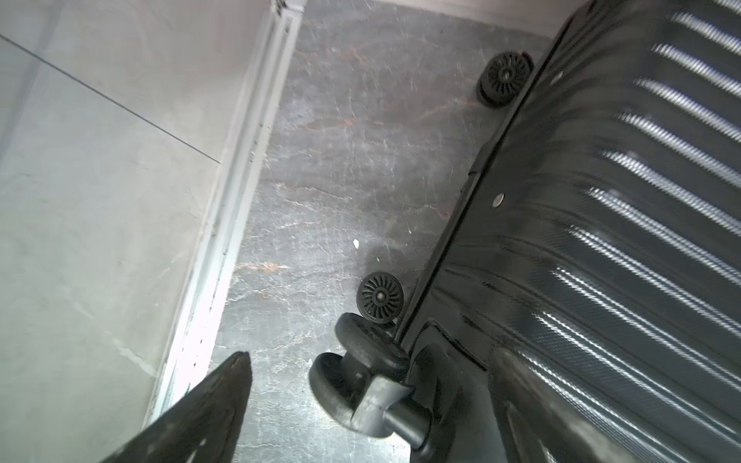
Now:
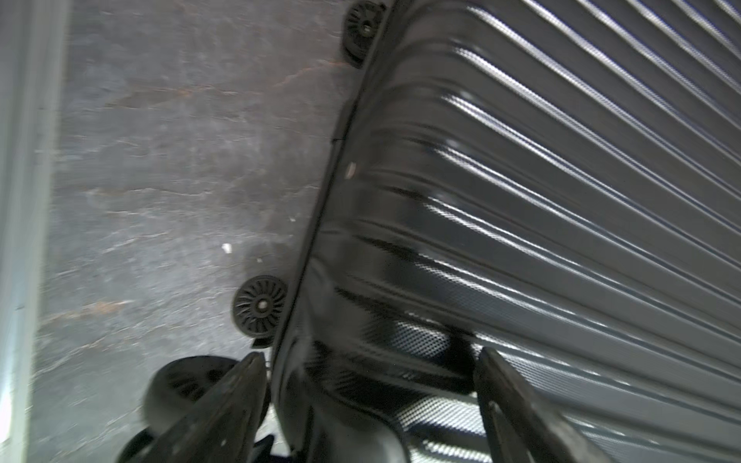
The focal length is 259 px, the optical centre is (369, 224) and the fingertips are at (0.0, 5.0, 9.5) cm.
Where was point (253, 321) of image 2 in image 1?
[372, 307]
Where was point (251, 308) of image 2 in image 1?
[372, 296]
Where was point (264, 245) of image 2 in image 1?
[383, 247]
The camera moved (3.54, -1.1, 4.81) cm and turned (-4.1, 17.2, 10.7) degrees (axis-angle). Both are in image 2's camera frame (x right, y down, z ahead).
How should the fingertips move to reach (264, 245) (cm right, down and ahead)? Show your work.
Same point in image 1: (383, 247)
Lens distortion: small
Without the rotation = (383, 247) rotated by (4.1, -17.2, -10.7) degrees = (307, 233)
Shift in x = 307 - 264 = 43 px
Pixels from centre = 307 - 369 = -62 px
Depth = (focal length × move right - pixels from centre × move ahead) / shift = (259 × 3.54 - (-62) × 4.81) / 43 = (916.86 - (-298.22)) / 43 = 1215.08 / 43 = 28.3 cm
Right of the camera ≈ -11.5 cm
Down from the camera ≈ 2.1 cm
From the fingertips = (right, down, depth) - fingertips = (-11.5, 2.1, 28.3) - (0.0, 5.0, 9.5) = (-11.5, -2.9, 18.8) cm
If I closed now, would that point be between the fingertips? no
